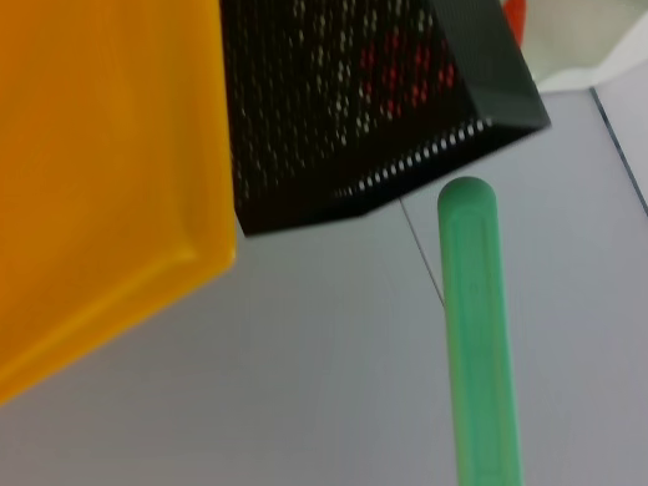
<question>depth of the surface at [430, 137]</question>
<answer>174 mm.</answer>
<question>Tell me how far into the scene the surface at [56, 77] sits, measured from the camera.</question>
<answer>About 175 mm.</answer>
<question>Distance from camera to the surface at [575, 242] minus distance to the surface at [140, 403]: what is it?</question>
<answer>Roughly 361 mm farther from the camera.</answer>
